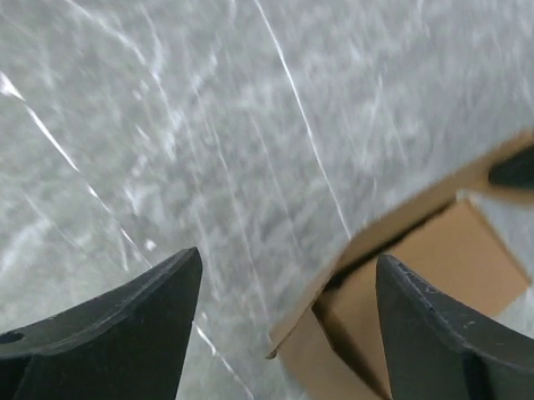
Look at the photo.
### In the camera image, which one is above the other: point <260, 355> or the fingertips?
the fingertips

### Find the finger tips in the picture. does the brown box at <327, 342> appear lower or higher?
lower

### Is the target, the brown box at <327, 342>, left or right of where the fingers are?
right

